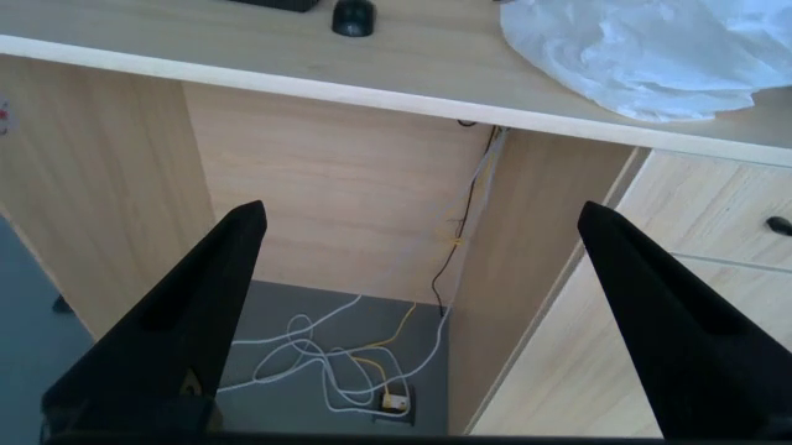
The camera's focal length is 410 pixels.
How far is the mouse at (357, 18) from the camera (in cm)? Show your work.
Physical size ≈ 4.6 cm
Edge pixels: (333, 18), (375, 18)
Size in pixels = 375 - 333 = 42 px
Depth = focal length × physical size / size in pixels = 410 × 4.6 / 42 = 44.9 cm
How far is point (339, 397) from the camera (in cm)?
109.7
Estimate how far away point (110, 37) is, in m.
0.378
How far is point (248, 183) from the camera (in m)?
1.036
